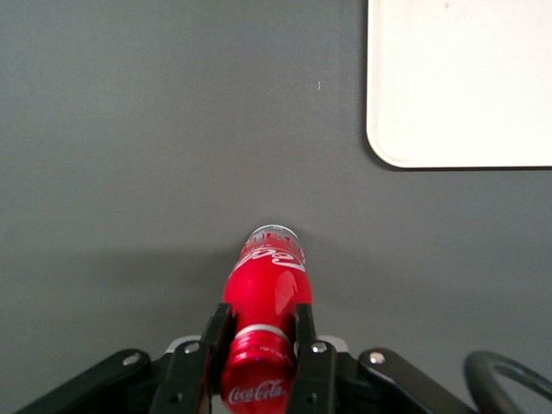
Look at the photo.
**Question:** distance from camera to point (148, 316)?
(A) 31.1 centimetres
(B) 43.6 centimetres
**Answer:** (A) 31.1 centimetres

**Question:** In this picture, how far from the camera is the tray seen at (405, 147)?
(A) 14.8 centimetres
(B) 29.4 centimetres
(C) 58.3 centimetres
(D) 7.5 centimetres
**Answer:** (B) 29.4 centimetres

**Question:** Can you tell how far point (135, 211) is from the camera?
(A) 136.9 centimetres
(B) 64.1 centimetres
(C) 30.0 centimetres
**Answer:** (C) 30.0 centimetres

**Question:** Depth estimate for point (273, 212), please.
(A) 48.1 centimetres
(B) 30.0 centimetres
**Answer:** (B) 30.0 centimetres

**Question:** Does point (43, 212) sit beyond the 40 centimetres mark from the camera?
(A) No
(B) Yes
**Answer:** (A) No

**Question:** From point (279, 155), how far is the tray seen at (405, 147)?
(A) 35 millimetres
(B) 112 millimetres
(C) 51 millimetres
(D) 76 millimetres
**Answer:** (B) 112 millimetres

